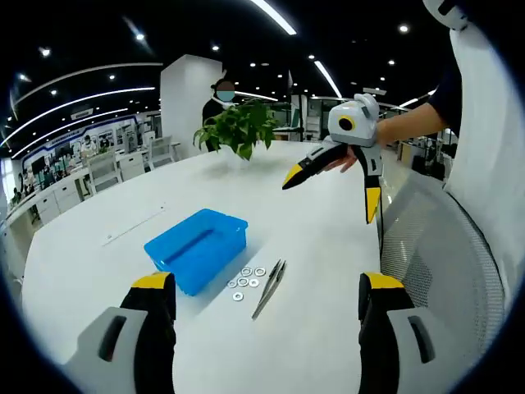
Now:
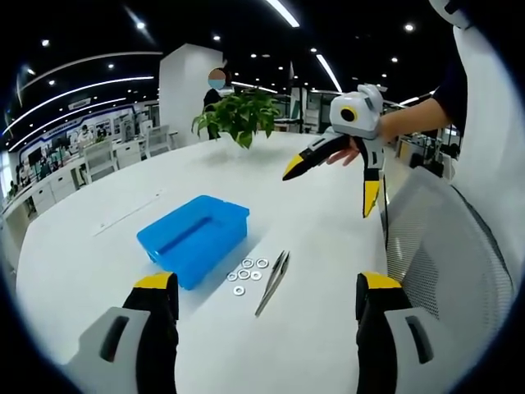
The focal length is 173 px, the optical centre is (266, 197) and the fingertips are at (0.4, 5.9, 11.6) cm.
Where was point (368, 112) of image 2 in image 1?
[365, 120]
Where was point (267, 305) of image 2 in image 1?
[264, 310]
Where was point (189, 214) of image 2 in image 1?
[193, 227]
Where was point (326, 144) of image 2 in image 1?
[324, 153]
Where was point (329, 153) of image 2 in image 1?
[327, 162]
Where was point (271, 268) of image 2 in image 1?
[268, 275]
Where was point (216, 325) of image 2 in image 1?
[216, 328]
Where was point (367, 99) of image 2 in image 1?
[363, 108]
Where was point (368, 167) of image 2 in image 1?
[368, 174]
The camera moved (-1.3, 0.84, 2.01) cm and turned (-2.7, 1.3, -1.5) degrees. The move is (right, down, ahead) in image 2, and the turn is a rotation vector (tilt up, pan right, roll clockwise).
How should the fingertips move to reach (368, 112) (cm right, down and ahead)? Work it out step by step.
Same point in image 1: (365, 120)
Lens distortion: too large to triangulate
Depth ≈ 19.4 cm
Right of the camera ≈ 14.7 cm
Down from the camera ≈ -12.2 cm
Offset = (right, down, depth) − fingertips = (14.7, -12.2, 19.4) − (0.4, 5.9, 11.6) = (14.3, -18.1, 7.8) cm
If I closed now, would that point be between the fingertips? no
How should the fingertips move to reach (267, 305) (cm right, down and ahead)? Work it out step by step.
Same point in image 1: (264, 310)
Lens distortion: too large to triangulate
Depth ≈ 19.0 cm
Right of the camera ≈ 0.2 cm
Down from the camera ≈ 13.8 cm
Offset = (right, down, depth) − fingertips = (0.2, 13.8, 19.0) − (0.4, 5.9, 11.6) = (-0.2, 7.9, 7.4) cm
If I closed now, would that point be between the fingertips? no
